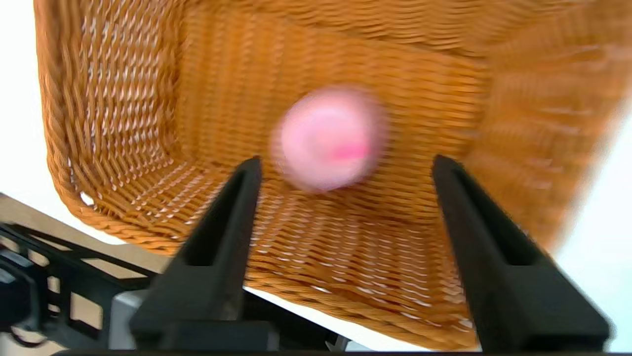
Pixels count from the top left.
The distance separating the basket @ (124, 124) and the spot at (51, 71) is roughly 0.054 m.
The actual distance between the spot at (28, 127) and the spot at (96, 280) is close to 0.177 m.
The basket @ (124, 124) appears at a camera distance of 0.232 m.
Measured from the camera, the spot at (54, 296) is 0.375 m away.
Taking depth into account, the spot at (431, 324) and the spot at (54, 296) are 0.431 m apart.
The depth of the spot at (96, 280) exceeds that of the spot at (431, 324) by 0.189 m.
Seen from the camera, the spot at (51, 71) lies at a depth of 0.184 m.
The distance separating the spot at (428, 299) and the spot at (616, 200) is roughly 0.165 m.
